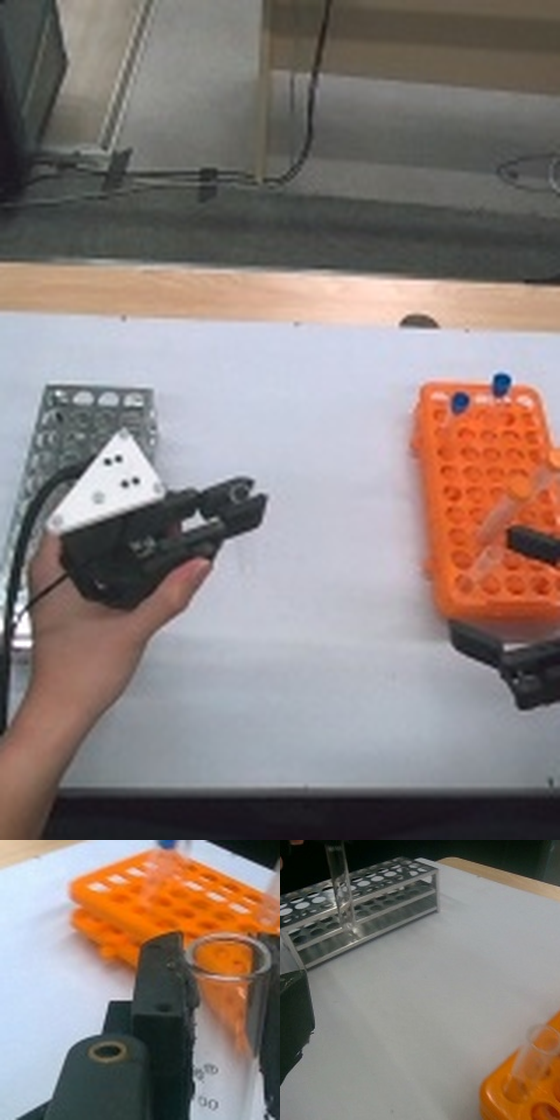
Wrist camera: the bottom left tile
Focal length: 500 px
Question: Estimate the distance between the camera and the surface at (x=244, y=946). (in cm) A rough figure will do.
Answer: roughly 10 cm

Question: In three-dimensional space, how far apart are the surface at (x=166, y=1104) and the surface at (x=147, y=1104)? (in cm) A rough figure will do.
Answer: roughly 2 cm

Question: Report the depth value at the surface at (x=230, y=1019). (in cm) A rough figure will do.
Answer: roughly 9 cm

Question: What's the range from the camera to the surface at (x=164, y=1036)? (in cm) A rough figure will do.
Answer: roughly 8 cm

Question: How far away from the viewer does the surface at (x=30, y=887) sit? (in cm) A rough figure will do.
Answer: roughly 47 cm

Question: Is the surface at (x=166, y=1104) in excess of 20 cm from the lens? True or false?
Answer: false

